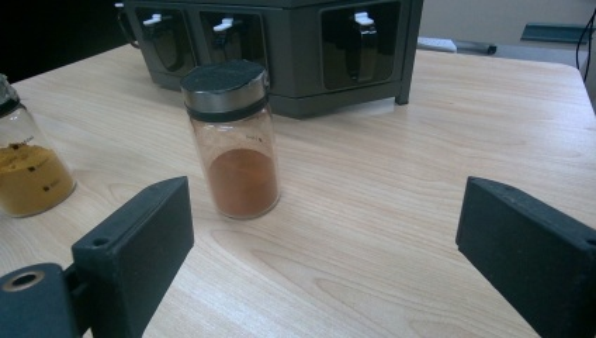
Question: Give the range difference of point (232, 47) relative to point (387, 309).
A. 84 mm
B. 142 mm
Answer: B.

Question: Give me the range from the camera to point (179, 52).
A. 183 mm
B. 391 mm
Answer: B.

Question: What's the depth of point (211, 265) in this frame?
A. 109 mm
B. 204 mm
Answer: B.

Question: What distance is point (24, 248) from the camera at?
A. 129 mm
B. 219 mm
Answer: B.

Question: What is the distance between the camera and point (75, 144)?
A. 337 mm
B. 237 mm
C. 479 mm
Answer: A.

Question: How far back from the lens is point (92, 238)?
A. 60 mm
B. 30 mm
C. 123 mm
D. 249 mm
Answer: A.

